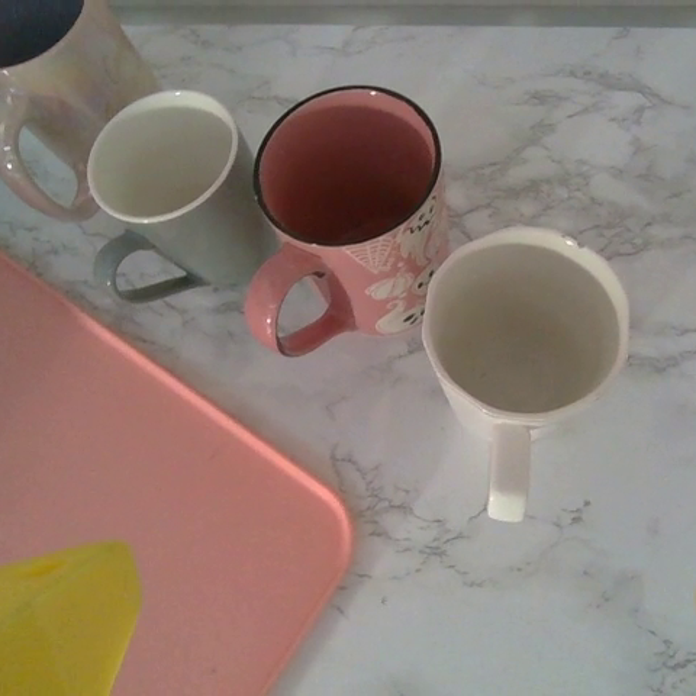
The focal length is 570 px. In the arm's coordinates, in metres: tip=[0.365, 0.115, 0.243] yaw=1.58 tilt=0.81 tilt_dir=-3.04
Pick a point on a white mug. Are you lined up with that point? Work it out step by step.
White mug: at (527, 326)
Spot straight below the gripper: (461, 578)
Error right in the image ≈ 0.040 m
Error up in the image ≈ 0.131 m
Image right, in the arm's axes = (cos(yaw), sin(yaw)) = (cos(1.58), sin(1.58)) = (-0.009, 1.000)
Image up, in the arm's axes = (-sin(yaw), cos(yaw)) = (-1.000, -0.009)
Move = error right · image right + error up · image up = 0.040 · (-0.009, 1.000) + 0.131 · (-1.000, -0.009) = (-0.131, 0.039) m
Target = tip + move = (0.365, 0.115) + (-0.131, 0.039) = (0.234, 0.154) m
Distance to move = √((-0.131)² + 0.039²) = 0.137 m
Lined up (within 0.02 m)? 0.137 ≥ 0.02, so no
